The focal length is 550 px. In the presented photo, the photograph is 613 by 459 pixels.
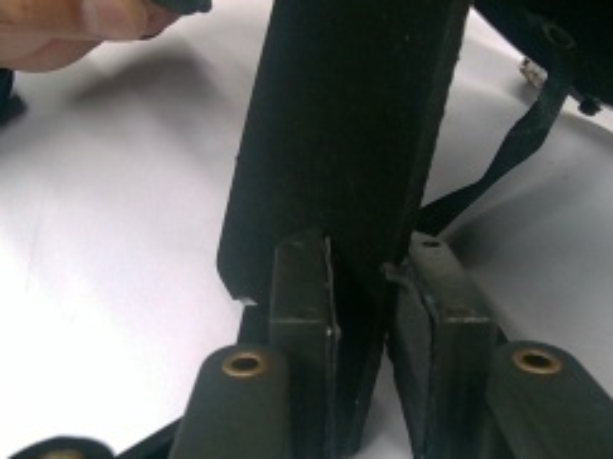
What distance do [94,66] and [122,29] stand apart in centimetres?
12.6

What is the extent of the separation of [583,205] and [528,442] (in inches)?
4.09

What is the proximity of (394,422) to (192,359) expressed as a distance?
0.190 ft

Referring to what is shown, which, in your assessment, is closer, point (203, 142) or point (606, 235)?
point (606, 235)

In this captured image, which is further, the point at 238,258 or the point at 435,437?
the point at 238,258

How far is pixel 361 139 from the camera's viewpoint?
93mm

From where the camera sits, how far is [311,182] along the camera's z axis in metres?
0.10

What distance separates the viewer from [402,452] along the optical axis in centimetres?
11.9

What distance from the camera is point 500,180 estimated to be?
15.7 centimetres

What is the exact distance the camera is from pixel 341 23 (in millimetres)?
99

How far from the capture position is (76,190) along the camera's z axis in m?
0.21

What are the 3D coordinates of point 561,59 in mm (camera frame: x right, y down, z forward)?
(60, -40, 130)

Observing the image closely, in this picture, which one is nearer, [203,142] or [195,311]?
[195,311]

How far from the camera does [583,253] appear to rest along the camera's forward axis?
0.14 metres

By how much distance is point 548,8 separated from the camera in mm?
131

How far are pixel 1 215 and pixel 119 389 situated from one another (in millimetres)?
108

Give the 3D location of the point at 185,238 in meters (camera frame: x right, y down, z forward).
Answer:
(-0.040, 0.003, 0.179)

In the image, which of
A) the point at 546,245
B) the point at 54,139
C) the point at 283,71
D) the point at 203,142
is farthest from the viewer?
the point at 54,139

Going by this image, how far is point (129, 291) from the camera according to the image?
0.17 m

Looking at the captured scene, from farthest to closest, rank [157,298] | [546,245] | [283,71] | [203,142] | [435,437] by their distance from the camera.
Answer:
1. [203,142]
2. [157,298]
3. [546,245]
4. [283,71]
5. [435,437]

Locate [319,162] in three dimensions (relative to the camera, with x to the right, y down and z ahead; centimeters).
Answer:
(0.2, -1.2, 10.2)
